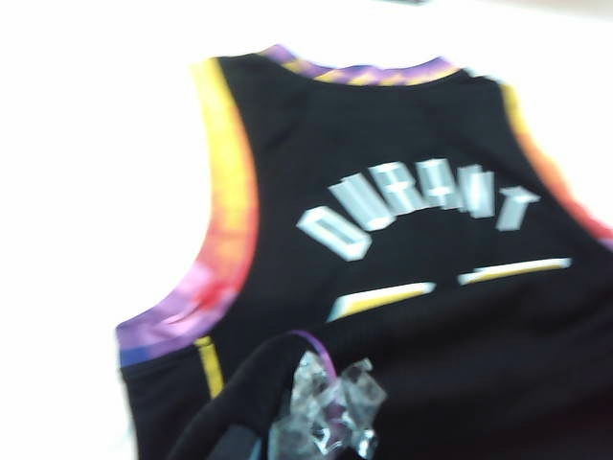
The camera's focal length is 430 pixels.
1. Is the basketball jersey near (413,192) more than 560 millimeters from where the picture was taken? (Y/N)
N.
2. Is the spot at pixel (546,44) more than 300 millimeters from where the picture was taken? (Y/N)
Y.
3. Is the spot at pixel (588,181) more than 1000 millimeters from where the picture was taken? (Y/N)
N.
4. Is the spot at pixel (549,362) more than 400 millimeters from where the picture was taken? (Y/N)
N.
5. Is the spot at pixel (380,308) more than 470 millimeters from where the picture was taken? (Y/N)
N.
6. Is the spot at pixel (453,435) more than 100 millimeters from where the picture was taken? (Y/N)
Y.
